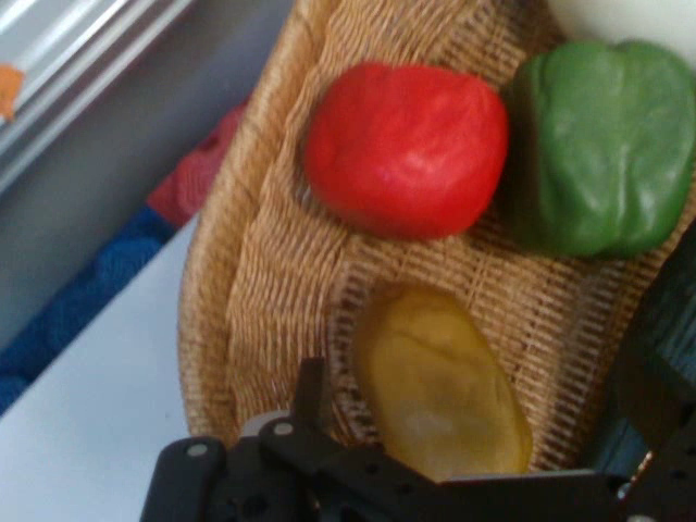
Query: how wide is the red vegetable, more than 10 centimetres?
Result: no
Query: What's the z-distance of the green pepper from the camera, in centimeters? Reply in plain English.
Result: The distance from the camera to the green pepper is 23.1 centimetres.
